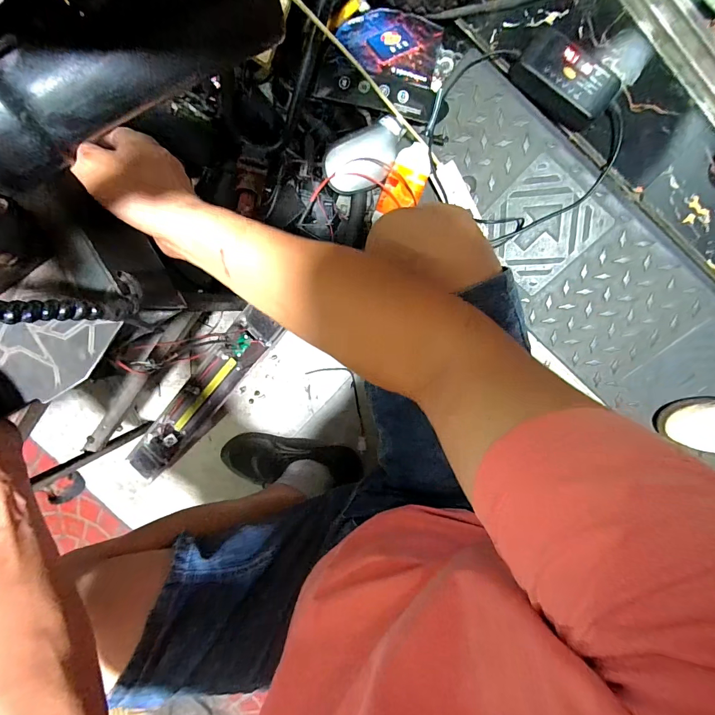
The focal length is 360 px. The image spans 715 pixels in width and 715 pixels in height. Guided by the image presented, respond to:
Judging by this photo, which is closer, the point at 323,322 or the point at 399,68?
the point at 323,322

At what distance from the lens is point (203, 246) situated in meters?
0.284

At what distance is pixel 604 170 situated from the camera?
0.603 meters

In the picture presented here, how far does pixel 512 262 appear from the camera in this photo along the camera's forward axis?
2.228ft

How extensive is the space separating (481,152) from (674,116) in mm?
307

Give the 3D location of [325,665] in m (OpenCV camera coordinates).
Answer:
(-0.024, 0.231, 0.267)

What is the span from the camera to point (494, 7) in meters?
0.583

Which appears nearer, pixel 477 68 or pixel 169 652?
pixel 169 652

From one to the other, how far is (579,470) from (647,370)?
711mm

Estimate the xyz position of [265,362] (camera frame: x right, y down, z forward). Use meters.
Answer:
(-0.194, 0.011, 0.752)

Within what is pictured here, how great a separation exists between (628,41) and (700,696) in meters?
0.856

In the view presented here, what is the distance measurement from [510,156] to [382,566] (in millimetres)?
671

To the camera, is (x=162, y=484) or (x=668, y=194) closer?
(x=668, y=194)

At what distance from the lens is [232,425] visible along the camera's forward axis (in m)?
0.781

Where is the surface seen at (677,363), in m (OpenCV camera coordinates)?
(0.596, 0.012, 0.664)

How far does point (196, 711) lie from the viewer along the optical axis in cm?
90.0

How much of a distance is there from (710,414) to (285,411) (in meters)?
0.796

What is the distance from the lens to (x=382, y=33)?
1.941 feet

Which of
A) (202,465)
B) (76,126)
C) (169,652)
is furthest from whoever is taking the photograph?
(202,465)

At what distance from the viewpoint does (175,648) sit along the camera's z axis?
0.380 meters

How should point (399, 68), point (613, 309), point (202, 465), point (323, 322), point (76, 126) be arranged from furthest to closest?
point (202, 465) > point (613, 309) > point (399, 68) > point (323, 322) > point (76, 126)

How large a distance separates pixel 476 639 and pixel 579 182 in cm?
70.5

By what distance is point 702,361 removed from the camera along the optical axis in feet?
2.130
